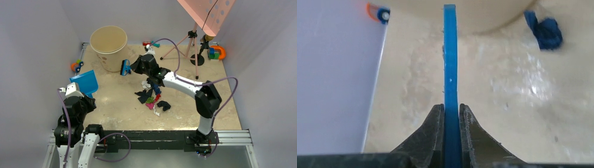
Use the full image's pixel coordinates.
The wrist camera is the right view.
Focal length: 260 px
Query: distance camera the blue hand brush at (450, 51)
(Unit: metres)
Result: The distance between the camera and the blue hand brush at (450, 51) comes out to 0.156 meters.
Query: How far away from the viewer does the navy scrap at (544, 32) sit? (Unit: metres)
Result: From where the picture was taken, the navy scrap at (544, 32) is about 0.298 meters away.
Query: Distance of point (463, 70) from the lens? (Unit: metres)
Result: Point (463, 70) appears at a camera distance of 0.409 meters.
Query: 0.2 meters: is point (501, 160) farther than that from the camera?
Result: nope
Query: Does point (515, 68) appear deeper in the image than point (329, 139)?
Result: nope
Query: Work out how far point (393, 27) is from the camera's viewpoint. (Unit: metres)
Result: Point (393, 27) sits 0.561 meters from the camera.
